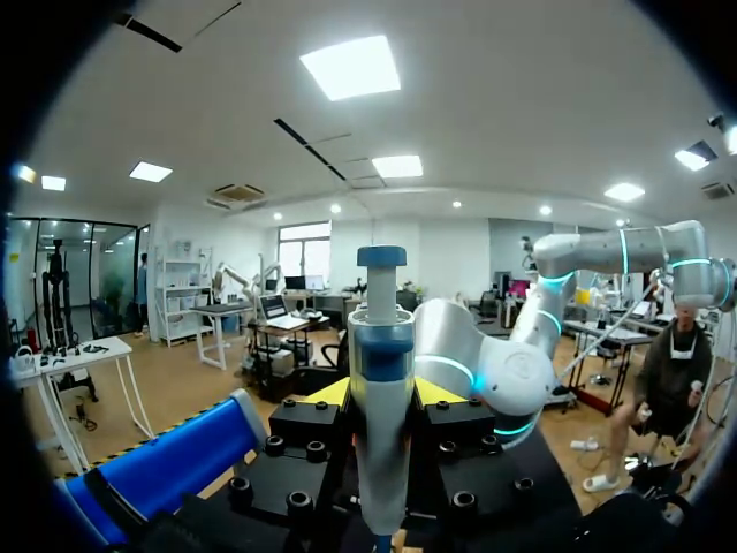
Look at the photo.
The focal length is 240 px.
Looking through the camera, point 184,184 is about 2.6 metres away.
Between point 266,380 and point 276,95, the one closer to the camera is point 276,95.
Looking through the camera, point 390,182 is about 3.6 metres away.
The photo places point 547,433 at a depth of 1.3 metres.
